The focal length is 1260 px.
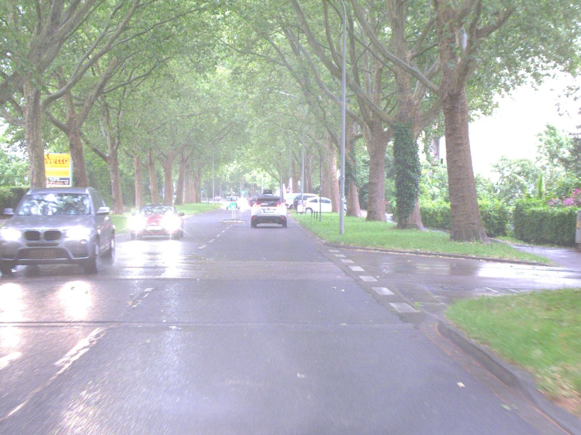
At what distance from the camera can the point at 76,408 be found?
8.76m

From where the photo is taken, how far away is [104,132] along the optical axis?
75437mm

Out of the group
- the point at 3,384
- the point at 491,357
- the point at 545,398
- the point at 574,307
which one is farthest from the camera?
the point at 574,307

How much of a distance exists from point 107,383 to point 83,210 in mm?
14374

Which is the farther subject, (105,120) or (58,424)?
(105,120)

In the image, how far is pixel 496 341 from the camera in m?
11.7

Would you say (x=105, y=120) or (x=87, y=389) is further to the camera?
(x=105, y=120)

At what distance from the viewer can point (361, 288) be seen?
2029cm

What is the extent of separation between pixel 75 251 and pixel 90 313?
8.65 metres

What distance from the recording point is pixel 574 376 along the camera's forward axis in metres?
9.51

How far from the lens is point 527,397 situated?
958 cm

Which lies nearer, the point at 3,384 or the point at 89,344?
the point at 3,384

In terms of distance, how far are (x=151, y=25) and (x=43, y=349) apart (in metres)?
51.5

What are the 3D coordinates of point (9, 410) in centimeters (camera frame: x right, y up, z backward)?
(-194, -133, -871)

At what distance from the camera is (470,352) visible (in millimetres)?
12121

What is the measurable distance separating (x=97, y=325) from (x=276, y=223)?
47236mm

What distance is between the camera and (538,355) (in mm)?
10284

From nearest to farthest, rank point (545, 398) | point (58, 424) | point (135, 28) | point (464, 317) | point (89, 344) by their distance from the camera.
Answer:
1. point (58, 424)
2. point (545, 398)
3. point (89, 344)
4. point (464, 317)
5. point (135, 28)

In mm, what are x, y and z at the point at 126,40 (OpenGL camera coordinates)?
(-7669, 8260, -58897)

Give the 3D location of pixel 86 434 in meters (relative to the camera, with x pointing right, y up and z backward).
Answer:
(-1.29, -1.36, -7.95)

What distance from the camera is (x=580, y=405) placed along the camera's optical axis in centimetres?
893

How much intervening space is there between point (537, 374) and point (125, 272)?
14.3m

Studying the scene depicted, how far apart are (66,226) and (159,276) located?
2.82m
